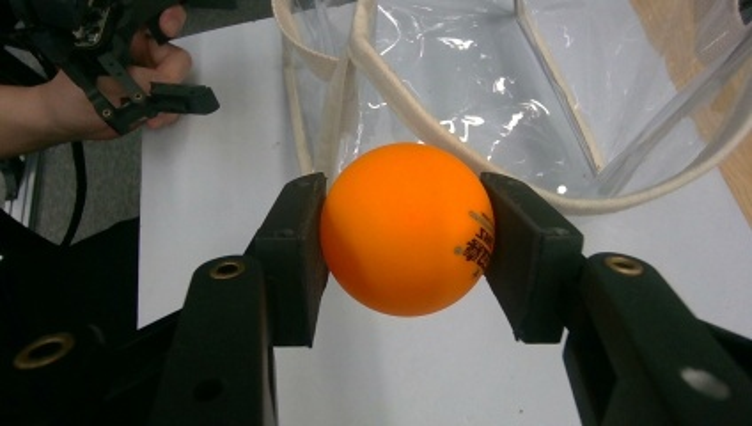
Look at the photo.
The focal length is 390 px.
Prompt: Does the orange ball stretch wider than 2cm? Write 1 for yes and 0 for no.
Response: 1

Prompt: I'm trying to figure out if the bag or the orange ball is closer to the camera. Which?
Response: The orange ball.

